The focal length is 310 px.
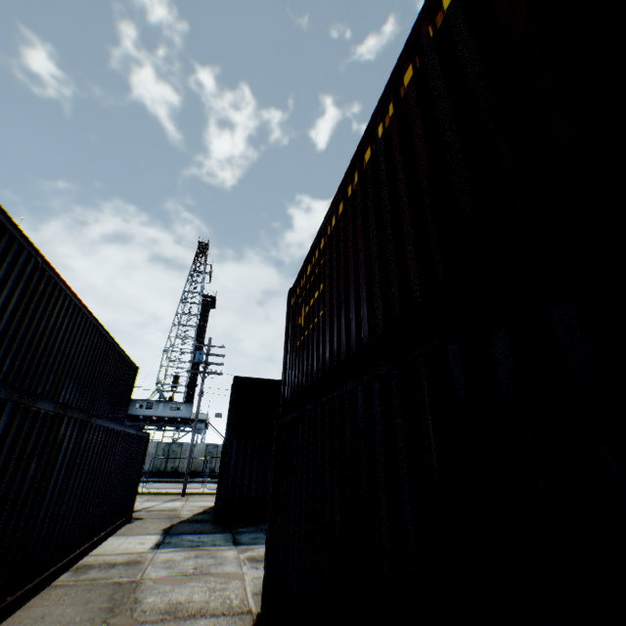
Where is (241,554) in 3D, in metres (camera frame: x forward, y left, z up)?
(7.93, 1.82, -6.11)

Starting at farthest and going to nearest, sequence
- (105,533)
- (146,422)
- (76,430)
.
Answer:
1. (146,422)
2. (105,533)
3. (76,430)

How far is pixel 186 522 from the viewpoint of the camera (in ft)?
37.4

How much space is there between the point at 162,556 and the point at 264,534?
11.1 feet

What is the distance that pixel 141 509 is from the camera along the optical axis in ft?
45.7

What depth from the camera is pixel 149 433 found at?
12.6 metres

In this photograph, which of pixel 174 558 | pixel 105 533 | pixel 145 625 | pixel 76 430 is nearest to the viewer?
pixel 145 625

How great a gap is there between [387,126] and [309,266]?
3057mm

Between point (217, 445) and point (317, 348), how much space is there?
34.6 meters

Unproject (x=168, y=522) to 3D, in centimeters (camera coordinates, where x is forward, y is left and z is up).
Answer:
(1130, 521, -758)

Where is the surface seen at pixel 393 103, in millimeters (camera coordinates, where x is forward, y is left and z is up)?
(3229, -832, 2164)

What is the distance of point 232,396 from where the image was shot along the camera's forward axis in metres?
15.7

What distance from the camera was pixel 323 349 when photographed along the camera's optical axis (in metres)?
4.44

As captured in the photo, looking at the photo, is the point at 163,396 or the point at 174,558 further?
the point at 163,396

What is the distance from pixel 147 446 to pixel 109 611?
8.29 metres

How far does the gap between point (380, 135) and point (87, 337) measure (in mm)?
9812

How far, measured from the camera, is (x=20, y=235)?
587cm

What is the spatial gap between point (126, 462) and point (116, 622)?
6215 millimetres

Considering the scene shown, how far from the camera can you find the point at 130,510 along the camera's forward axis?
37.4ft

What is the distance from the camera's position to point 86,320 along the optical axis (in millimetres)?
9102

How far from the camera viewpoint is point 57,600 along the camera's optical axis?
5.21 m

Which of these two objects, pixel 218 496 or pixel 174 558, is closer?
pixel 174 558

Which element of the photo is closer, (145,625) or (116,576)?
(145,625)
